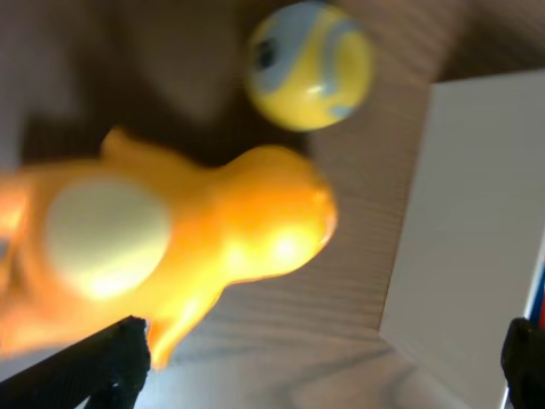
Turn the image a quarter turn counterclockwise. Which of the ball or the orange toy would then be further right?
the orange toy
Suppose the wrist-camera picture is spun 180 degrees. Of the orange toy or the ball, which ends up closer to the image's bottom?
the ball
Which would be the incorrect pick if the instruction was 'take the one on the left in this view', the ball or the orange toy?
the ball
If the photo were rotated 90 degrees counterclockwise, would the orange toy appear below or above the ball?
below
